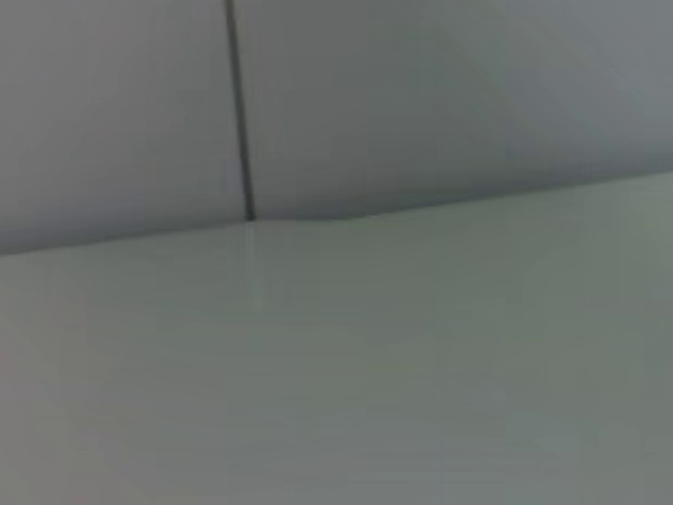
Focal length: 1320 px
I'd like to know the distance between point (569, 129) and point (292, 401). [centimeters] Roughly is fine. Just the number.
35
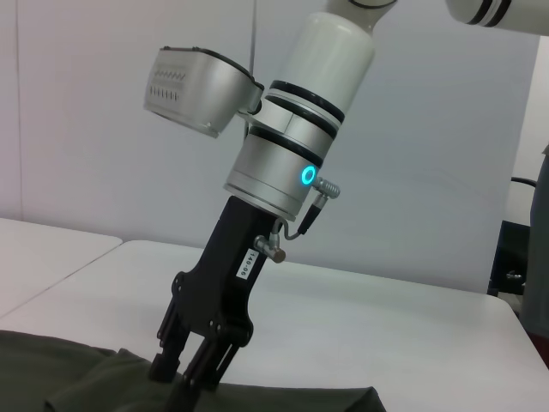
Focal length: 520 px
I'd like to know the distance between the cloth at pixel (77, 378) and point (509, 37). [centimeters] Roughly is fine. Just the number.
66
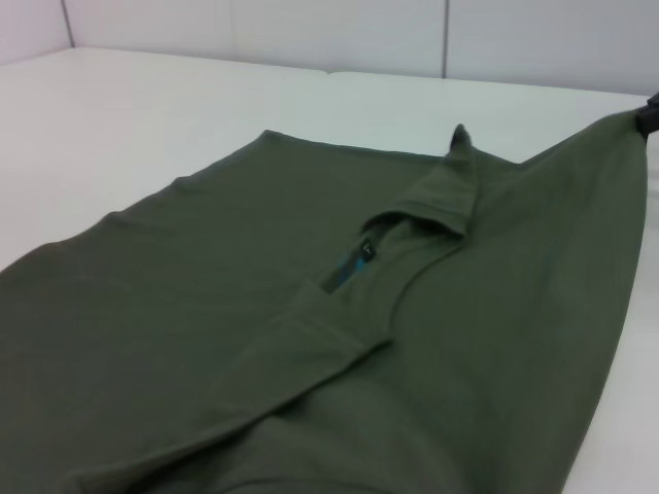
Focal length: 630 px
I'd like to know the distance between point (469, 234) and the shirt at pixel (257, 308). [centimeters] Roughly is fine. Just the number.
17
